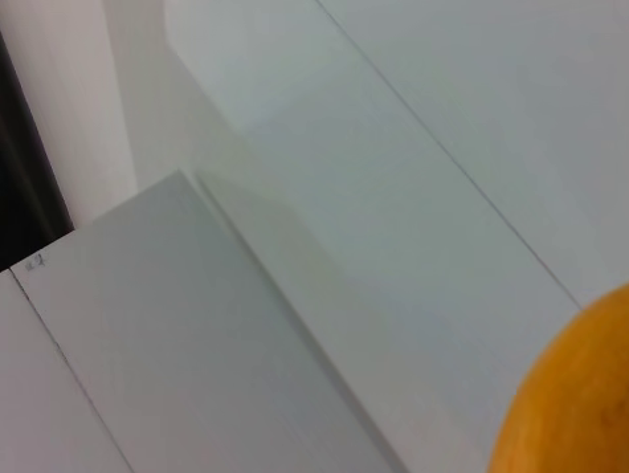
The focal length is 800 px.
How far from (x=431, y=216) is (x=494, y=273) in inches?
3.34

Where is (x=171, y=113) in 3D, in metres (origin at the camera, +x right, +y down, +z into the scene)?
(-0.239, -0.206, 1.350)

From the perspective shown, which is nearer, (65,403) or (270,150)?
(270,150)

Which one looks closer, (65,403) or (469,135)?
(469,135)

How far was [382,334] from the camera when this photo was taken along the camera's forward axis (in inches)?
41.75

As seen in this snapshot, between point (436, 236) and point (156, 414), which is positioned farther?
point (156, 414)

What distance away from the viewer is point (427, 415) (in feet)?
3.532

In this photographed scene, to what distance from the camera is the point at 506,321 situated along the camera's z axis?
75.5cm

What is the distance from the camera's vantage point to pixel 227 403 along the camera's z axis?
133.8 cm

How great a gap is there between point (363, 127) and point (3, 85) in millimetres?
1891

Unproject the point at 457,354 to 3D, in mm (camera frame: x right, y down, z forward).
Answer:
(158, 130, 883)

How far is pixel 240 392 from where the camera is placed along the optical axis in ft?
4.404

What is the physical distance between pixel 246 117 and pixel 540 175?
1.681ft

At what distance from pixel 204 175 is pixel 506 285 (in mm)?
774

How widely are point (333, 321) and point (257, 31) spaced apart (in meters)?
0.503

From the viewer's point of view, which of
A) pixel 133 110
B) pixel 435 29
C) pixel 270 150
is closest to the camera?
pixel 435 29

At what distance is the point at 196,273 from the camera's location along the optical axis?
1411 mm

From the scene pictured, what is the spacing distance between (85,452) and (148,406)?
0.380 feet

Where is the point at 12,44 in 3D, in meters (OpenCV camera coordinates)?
(-0.823, -0.527, 2.239)

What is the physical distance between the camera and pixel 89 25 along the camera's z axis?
1.465 m

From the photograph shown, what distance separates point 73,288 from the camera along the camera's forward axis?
4.606 feet

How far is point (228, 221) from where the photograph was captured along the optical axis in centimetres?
141.8

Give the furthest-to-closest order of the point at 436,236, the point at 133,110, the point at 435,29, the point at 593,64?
the point at 133,110 > the point at 436,236 > the point at 435,29 > the point at 593,64
